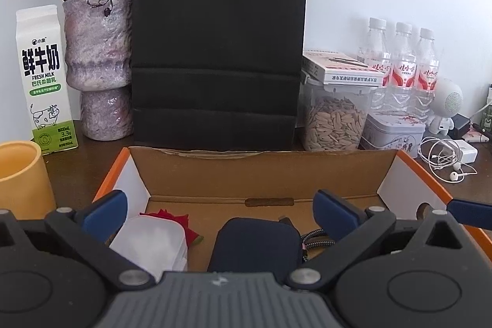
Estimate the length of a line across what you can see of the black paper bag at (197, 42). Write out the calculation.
Physical size ≈ 25.0 cm
Edges: (131, 40), (302, 46)
Size in the image = √((302 - 131)² + (46 - 40)²) = 171 px
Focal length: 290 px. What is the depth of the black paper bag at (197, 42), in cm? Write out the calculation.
Distance from the camera = focal length · physical size / size in the image = 290 · 25.0 / 171 = 42.4 cm
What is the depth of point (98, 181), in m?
0.366
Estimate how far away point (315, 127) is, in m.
0.440
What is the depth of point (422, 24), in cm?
47.1
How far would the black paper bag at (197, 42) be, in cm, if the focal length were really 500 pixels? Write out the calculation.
Distance from the camera = focal length · physical size / size in the image = 500 · 25.0 / 171 = 73.1 cm
